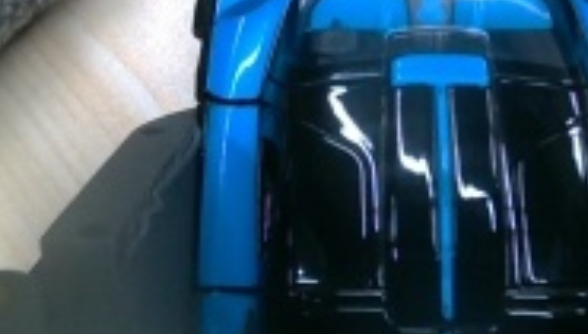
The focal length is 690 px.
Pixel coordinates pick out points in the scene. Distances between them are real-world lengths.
From the spot at pixel (513,151) to the spot at pixel (297,167) it is 25 mm.
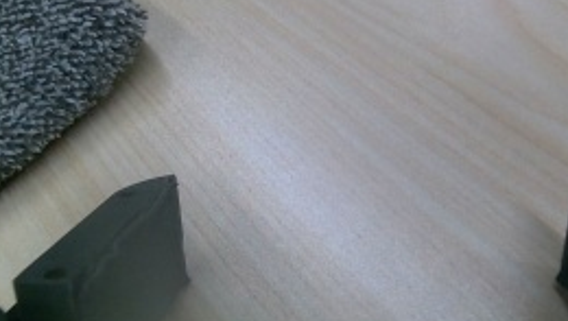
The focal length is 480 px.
From the spot at pixel (138,236) to the spot at pixel (492,103) it is 91 mm.
